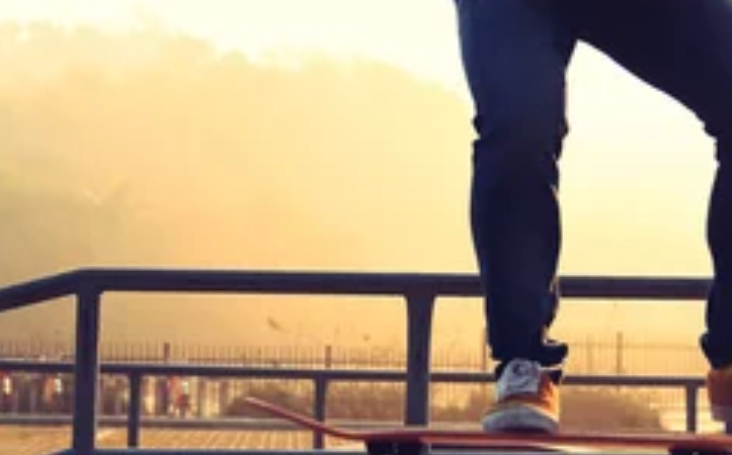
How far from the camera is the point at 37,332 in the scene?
5692 centimetres

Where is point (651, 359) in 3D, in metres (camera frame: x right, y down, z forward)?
(10.64, 4.91, 50.53)

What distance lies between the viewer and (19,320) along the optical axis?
6110 cm

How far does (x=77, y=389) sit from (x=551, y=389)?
5.48ft

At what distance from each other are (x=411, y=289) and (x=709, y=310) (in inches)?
50.0

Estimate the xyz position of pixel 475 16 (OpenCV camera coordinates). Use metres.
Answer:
(0.24, -0.46, 3.03)

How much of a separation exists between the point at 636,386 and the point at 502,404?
264 inches

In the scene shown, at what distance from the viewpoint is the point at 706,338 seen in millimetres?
3118

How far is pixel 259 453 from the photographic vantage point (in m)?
4.06

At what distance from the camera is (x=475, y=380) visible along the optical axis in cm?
912

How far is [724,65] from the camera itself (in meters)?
2.99

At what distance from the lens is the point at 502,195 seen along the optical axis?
2.85 metres

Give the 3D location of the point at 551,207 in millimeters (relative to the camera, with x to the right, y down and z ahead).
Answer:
(393, -42, 2906)

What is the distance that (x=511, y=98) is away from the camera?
2.87 metres

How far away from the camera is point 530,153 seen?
2.85 m
